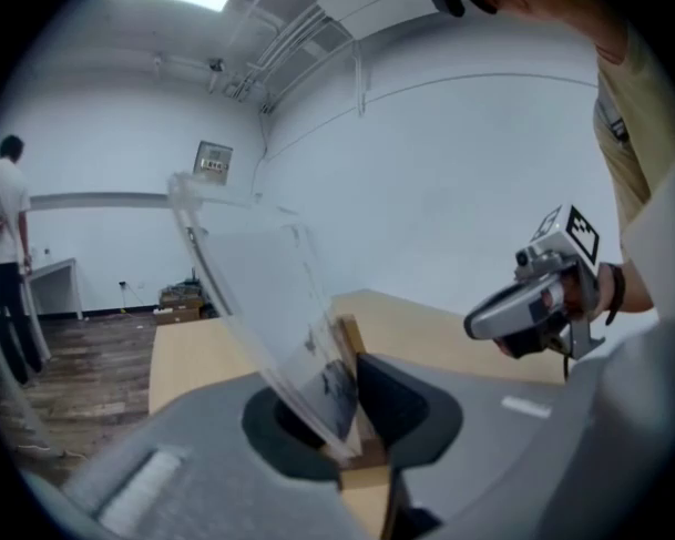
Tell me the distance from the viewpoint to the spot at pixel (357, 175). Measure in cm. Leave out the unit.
103.6

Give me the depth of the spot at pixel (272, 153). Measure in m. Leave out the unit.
1.875

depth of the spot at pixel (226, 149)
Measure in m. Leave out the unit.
1.668

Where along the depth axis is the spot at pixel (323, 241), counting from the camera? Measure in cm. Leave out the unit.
127.2

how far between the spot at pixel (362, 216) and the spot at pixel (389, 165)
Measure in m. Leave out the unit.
0.351

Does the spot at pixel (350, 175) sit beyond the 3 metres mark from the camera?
Nope

